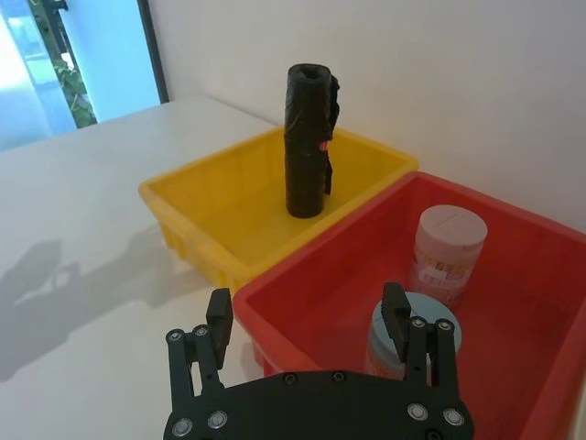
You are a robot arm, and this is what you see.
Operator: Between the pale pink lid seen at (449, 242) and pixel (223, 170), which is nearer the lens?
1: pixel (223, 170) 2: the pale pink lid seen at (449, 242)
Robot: 2
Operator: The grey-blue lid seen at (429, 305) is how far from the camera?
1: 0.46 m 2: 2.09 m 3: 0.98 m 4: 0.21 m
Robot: 4
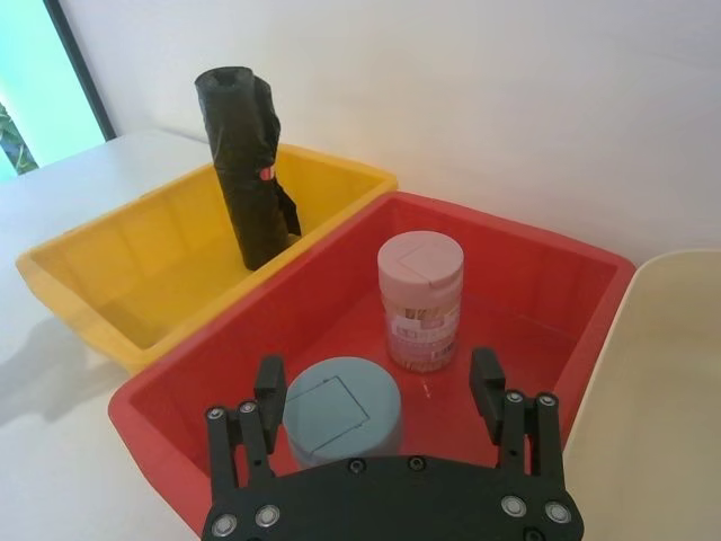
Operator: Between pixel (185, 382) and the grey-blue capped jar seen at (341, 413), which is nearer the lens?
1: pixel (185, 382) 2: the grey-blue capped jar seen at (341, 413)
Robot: 2
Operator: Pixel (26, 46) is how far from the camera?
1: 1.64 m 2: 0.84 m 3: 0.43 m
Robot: 2
